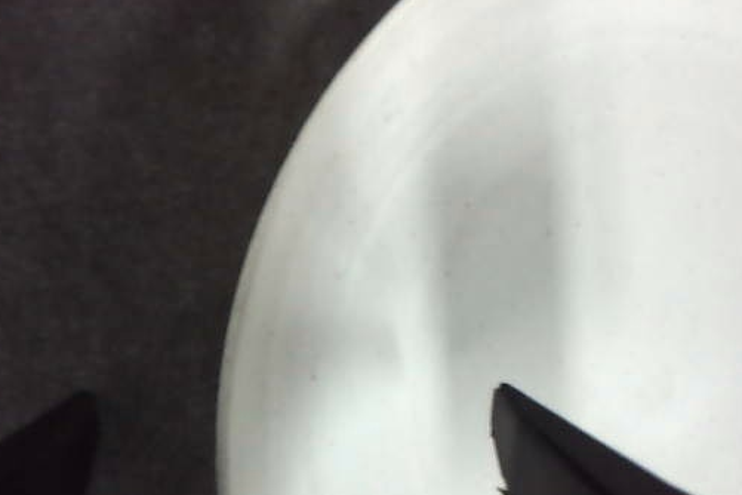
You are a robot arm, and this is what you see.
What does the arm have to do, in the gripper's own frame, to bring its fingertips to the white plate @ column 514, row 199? 0.045 m right / 0.030 m up / 0.032 m forward.
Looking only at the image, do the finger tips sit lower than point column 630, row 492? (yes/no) No.
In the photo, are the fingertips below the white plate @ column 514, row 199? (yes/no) Yes.
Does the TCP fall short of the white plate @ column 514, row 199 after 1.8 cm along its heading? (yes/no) Yes.
